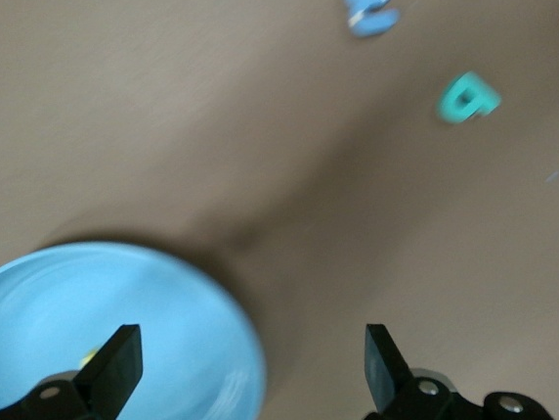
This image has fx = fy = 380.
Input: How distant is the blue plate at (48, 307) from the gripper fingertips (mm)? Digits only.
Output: 158
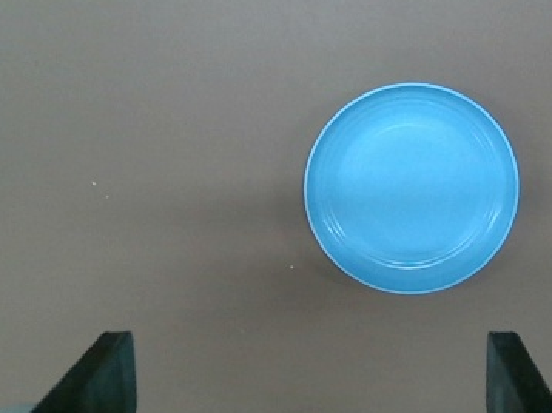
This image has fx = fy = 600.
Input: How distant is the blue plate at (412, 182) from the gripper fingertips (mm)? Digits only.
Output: 408
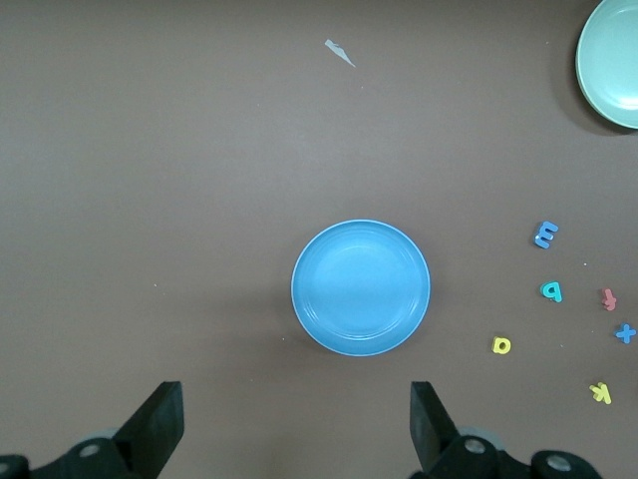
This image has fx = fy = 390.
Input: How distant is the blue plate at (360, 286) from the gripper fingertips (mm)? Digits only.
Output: 407
